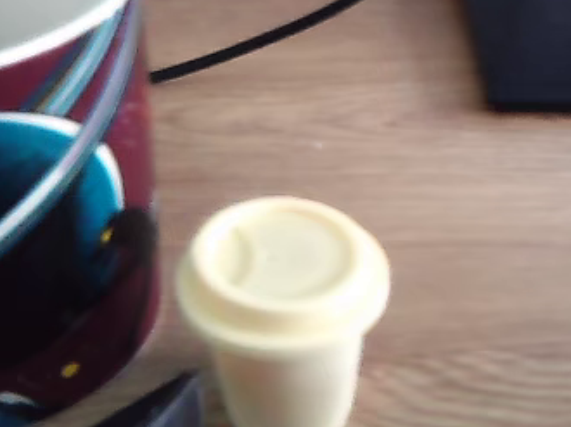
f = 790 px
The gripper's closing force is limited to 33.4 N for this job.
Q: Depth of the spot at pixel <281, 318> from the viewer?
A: 13 cm
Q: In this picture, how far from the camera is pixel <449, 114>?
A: 26 cm
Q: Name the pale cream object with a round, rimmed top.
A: a small lidded cup
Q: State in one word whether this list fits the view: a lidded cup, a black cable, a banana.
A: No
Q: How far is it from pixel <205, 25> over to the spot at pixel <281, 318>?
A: 21 cm
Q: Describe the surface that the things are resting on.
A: a brown wood-grain surface
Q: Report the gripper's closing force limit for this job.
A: The closing force limit is 33.4 N.
